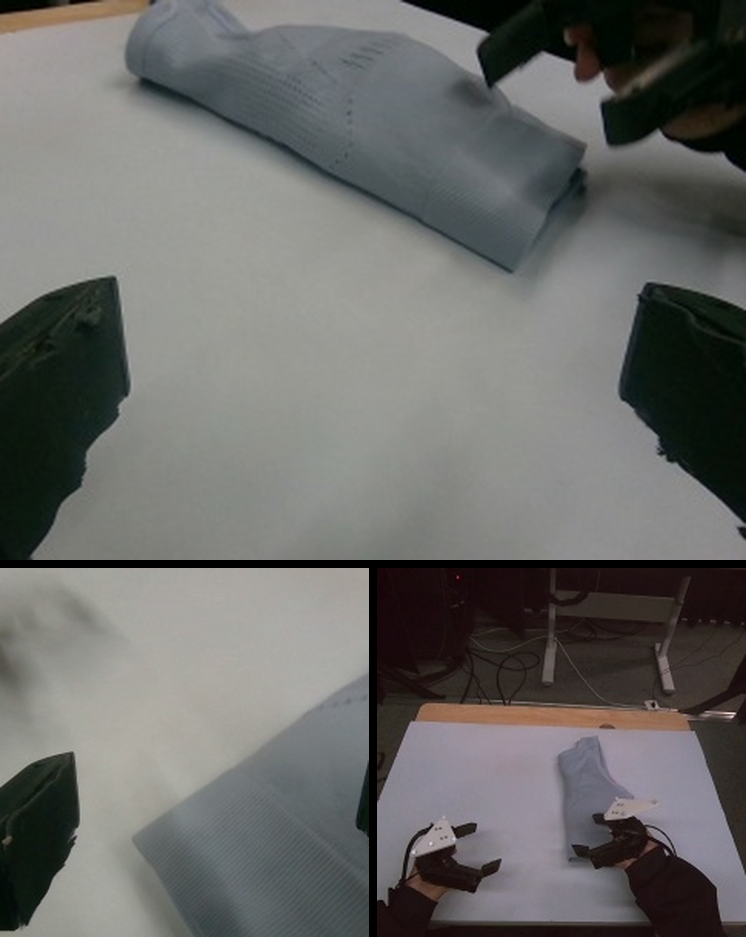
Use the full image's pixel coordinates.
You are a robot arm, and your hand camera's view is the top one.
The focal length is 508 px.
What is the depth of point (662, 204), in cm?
32.1
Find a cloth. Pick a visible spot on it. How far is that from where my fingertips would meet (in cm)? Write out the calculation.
Where the fingertips would meet: pixel (369, 313), depth ≈ 11.4 cm
Cloth: pixel (381, 115), depth ≈ 26.8 cm
Ahead = object depth − fingertip depth = 26.8 − 11.4 = 15.4 cm
Right of the fingertips ≈ 1.9 cm
Down from the fingertips ≈ -9.5 cm
Distance = √(ahead² + right² + down²) = √(15.4² + 1.9² + (-9.5)²) = 18.2 cm
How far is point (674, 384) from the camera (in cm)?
7.7
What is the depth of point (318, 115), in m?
0.276
